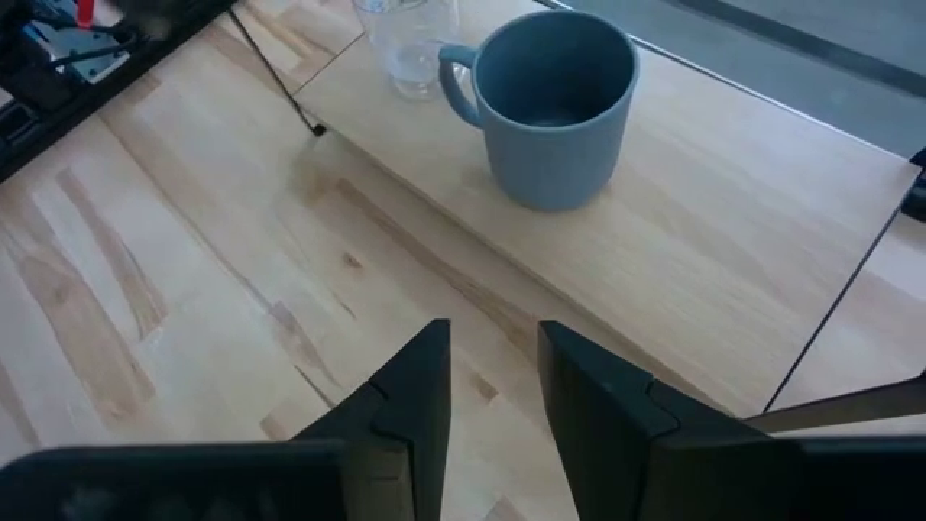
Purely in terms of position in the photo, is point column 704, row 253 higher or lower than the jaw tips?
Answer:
higher
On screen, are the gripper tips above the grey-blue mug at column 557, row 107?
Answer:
no
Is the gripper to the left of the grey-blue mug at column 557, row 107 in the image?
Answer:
yes
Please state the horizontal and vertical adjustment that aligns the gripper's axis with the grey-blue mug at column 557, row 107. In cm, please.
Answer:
right: 5.3; up: 4.0
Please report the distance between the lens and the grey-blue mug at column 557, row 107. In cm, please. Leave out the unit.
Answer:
31.7
